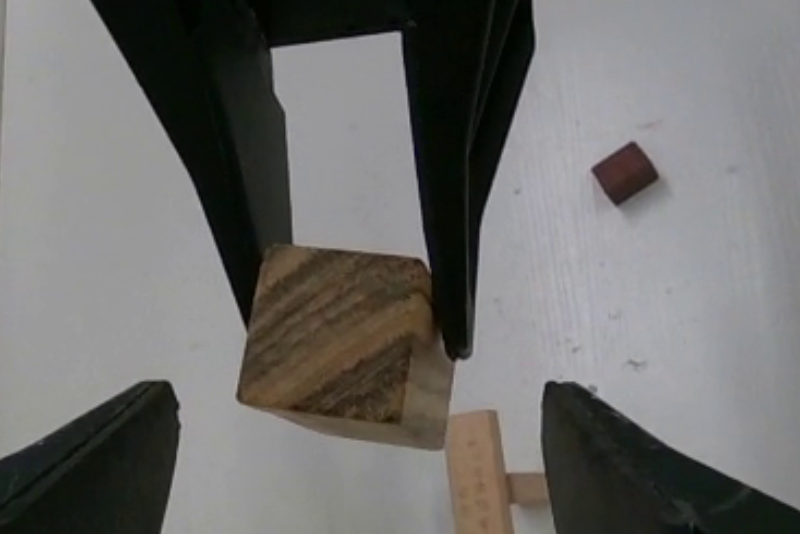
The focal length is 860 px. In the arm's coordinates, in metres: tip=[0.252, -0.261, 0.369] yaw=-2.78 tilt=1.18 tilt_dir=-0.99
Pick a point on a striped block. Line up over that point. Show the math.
Striped block: pixel (343, 345)
Where the gripper would land: (352, 401)
Offset right in the image ≈ 0.000 m
Offset up in the image ≈ 0.009 m
Image right, in the arm's axes = (cos(yaw), sin(yaw)) = (cos(-2.78), sin(-2.78)) = (-0.935, -0.354)
Image up, in the arm's axes = (-sin(yaw), cos(yaw)) = (0.354, -0.935)
Move = offset right × image right + offset up × image up = 0.000 × (-0.935, -0.354) + 0.009 × (0.354, -0.935) = (0.003, -0.008) m
Goal = tip + move = (0.252, -0.261) + (0.003, -0.008) = (0.255, -0.269) m
Distance to move = √(0.003² + (-0.008)²) = 0.009 m
Lined up to begin with (within 0.02 m)? 0.009 < 0.02, so yes
